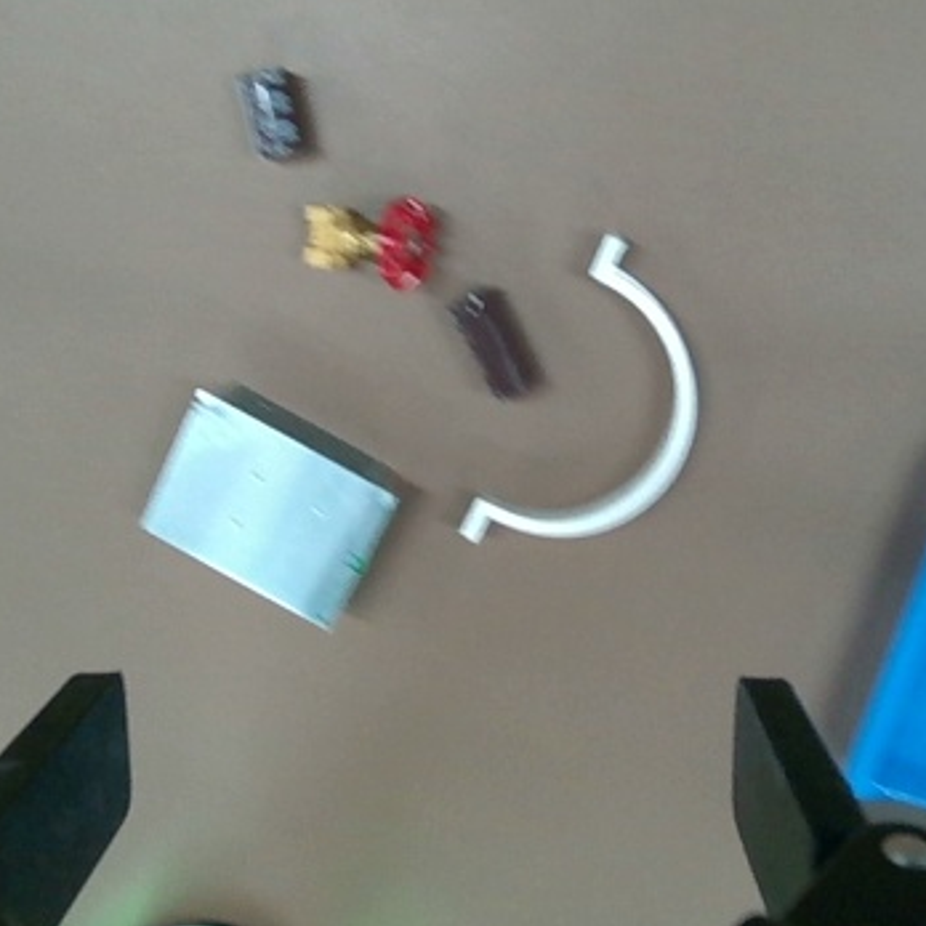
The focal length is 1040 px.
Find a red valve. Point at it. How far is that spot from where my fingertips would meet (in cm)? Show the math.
Where the fingertips would meet: pixel (430, 733), depth ~ 16.4 cm
Red valve: pixel (408, 219), depth ~ 57.0 cm
Ahead = object depth - fingertip depth = 57.0 - 16.4 = 40.6 cm
Right of the fingertips ~ -3.8 cm
Down from the fingertips ~ -13.1 cm
Straight-line distance = sqrt(ahead**2 + right**2 + down**2) = sqrt(40.6**2 + (-3.8)**2 + (-13.1)**2) = 42.8 cm
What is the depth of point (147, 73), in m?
0.614
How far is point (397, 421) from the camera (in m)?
0.631
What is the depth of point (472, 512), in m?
0.609
